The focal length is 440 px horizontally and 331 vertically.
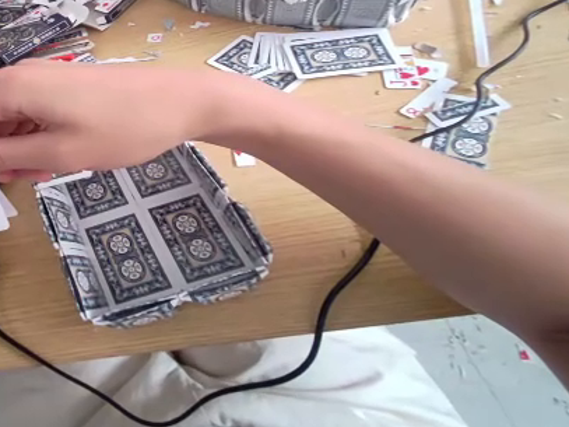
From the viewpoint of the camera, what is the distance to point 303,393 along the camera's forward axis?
0.466 m

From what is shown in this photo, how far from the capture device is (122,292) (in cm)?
35.3

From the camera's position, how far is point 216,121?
0.184 metres

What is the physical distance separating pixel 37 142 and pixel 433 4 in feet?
1.413

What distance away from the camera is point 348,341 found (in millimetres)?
517

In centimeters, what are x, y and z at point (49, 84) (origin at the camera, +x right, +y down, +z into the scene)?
(-8.7, -6.4, 15.4)

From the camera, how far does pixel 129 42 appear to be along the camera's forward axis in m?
0.408

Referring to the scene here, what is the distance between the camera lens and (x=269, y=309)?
36.7 centimetres

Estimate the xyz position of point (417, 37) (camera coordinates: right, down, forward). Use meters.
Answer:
(0.122, -0.206, 0.435)

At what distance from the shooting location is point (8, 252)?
349 mm

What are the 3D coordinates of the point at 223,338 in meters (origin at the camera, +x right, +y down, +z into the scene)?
(-0.045, 0.111, 0.362)

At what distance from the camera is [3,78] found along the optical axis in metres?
0.150

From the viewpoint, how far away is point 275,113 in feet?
0.631
